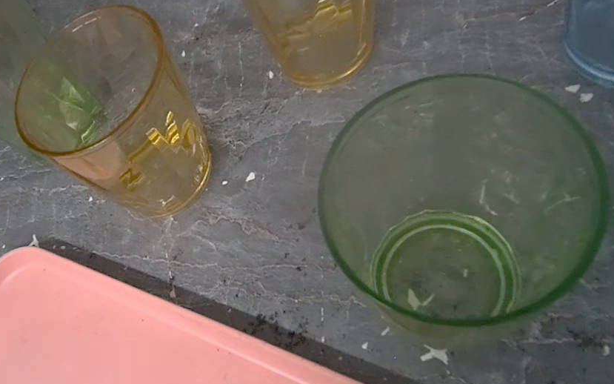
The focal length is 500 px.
1. At what distance from the camera does the point at (53, 208) appear (centimeters)? Round it.
32
2. The point at (207, 32) closer than the point at (182, 106)? (Y/N)
N.
3. From where this photo was taken, how far away is the point at (276, 38) (centimeters)? Round it.
27
